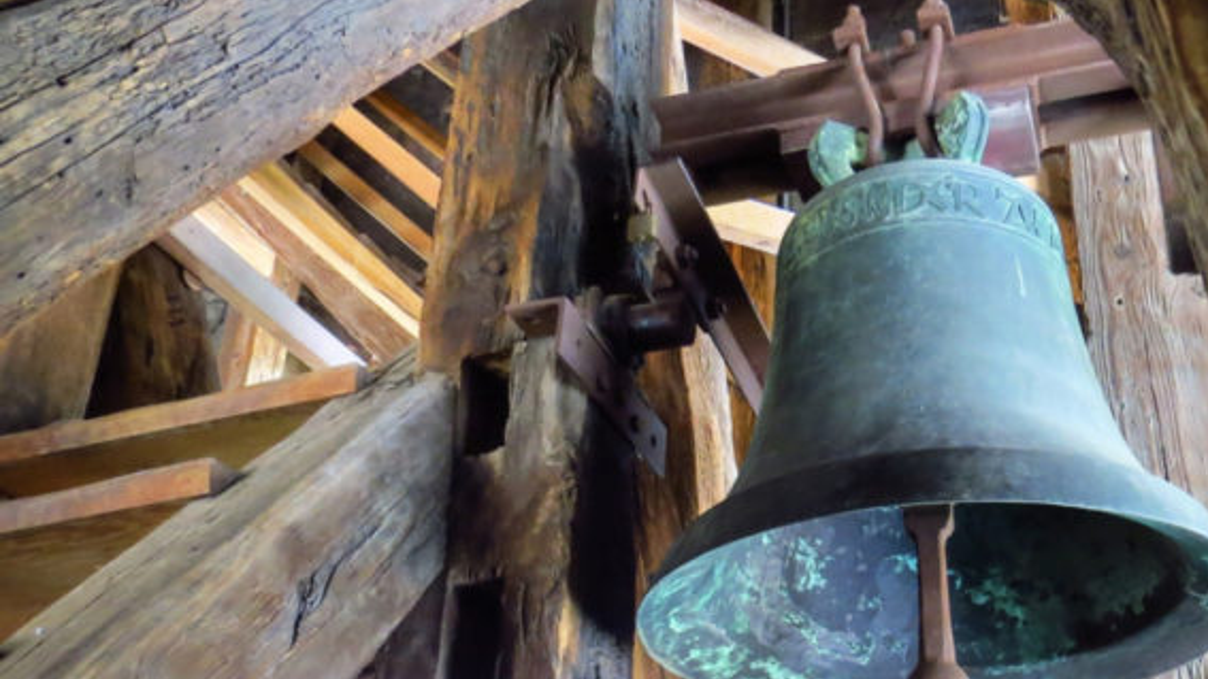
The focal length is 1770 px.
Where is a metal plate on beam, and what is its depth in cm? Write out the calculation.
Position in the image: (597, 373)
Edges: (535, 301), (663, 473)
Apparent size = √((663 − 535)² + (473 − 301)²) = 214 px
True size ≈ 28.8 cm
Depth = focal length × true size ÷ apparent size = 1770 × 28.8 ÷ 214 = 238.2 cm
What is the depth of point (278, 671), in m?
1.939
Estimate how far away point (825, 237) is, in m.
2.266
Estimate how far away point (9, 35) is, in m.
1.644
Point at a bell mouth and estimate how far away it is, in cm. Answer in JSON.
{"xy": [1008, 584], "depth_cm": 242.2}
